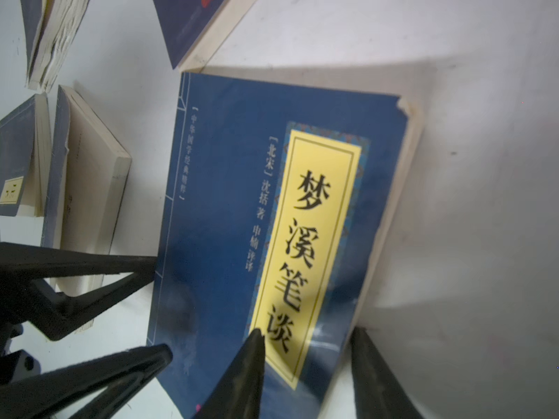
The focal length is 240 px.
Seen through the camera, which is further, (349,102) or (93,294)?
(93,294)

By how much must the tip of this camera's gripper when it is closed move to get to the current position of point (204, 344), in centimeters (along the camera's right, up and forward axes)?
(-5.0, -1.8, 3.7)

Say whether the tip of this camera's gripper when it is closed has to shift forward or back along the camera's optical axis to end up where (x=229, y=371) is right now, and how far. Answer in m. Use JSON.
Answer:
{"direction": "back", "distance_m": 0.022}

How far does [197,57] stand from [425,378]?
168mm

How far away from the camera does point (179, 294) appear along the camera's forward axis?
0.147 m

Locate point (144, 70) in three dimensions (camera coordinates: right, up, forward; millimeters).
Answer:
(-85, 82, 157)

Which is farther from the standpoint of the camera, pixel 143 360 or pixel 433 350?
pixel 143 360

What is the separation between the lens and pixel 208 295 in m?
0.130

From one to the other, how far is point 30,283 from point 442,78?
225mm

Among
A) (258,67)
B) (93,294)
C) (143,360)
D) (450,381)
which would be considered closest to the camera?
(450,381)

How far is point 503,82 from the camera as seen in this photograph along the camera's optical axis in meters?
0.060

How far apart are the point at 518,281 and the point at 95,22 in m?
0.290

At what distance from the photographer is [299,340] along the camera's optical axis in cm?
9.6

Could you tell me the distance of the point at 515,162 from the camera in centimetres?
6.0

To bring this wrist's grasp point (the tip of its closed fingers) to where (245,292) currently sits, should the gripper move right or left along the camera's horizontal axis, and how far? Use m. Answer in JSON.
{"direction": "left", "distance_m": 0.025}

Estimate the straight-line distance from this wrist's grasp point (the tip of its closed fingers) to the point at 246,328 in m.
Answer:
0.031

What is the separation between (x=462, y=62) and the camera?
6.5 cm

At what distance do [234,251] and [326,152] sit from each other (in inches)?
2.49

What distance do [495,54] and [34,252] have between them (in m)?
0.241

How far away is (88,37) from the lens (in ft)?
0.666

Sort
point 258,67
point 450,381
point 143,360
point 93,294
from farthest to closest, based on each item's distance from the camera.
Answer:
point 93,294 → point 143,360 → point 258,67 → point 450,381

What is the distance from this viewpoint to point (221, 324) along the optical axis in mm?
123

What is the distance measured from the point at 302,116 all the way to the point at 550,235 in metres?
0.083

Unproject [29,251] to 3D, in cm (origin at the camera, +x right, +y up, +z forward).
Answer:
(-15.1, -2.4, 15.8)

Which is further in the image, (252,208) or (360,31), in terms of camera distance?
(252,208)

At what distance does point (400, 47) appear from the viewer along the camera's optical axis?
7.4 cm

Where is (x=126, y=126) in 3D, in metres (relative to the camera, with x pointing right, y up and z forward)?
(-0.106, 0.055, 0.176)
